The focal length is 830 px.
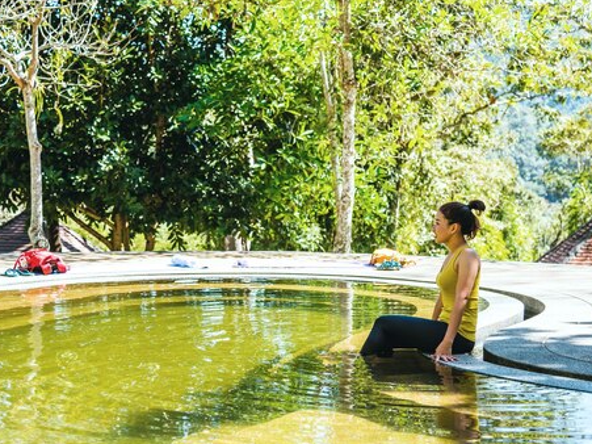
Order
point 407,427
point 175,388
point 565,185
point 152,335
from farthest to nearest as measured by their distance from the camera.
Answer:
1. point 565,185
2. point 152,335
3. point 175,388
4. point 407,427

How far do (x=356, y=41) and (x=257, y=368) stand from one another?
52.4 feet

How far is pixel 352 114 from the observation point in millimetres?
20536

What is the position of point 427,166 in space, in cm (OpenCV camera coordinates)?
(494, -210, 3164)

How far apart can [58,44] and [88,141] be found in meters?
5.90

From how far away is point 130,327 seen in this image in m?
8.19

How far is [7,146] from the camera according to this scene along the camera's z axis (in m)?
22.2

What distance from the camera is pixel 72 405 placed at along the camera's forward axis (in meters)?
4.96

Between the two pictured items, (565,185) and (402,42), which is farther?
(565,185)

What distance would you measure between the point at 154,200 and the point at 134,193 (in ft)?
3.85

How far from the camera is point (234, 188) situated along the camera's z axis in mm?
24200

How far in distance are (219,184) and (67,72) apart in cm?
528

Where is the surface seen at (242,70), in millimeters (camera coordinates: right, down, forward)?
(-1517, -4263, 23522)

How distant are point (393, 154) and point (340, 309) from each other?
1929 centimetres

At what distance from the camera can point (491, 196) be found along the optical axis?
37747 mm

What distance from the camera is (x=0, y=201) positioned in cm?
2335

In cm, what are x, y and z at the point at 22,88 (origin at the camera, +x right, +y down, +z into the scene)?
(-558, -272, 1693)

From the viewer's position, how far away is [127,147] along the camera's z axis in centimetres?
2297

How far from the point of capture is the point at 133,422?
460 cm

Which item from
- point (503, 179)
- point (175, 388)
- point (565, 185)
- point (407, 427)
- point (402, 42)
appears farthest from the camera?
point (565, 185)

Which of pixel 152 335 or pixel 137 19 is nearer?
pixel 152 335

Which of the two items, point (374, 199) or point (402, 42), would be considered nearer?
point (402, 42)

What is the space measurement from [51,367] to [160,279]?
7309mm
